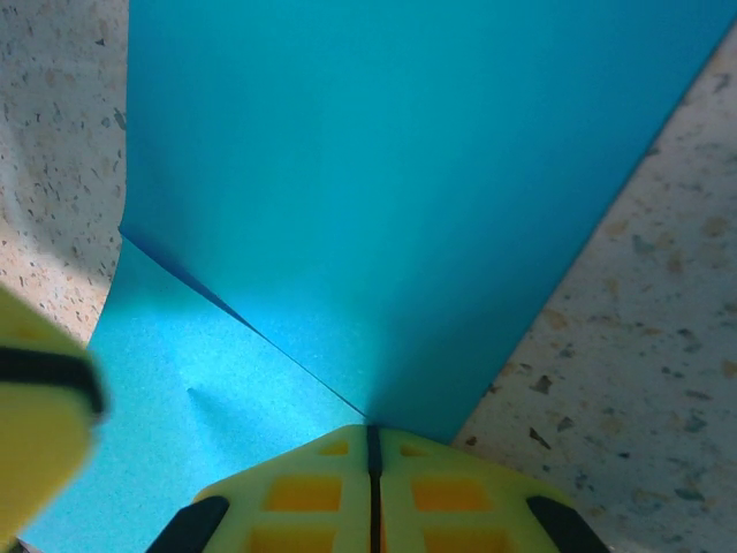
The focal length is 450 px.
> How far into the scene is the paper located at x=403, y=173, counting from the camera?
Roughly 0.070 m
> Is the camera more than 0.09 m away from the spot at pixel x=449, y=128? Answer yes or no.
No
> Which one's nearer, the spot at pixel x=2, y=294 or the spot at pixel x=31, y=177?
The spot at pixel x=2, y=294
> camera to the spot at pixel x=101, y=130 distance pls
Roughly 0.107 m
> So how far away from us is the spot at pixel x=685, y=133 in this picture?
Roughly 0.051 m
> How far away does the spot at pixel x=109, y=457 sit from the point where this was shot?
Roughly 0.167 m
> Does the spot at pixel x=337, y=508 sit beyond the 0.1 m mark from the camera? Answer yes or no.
No
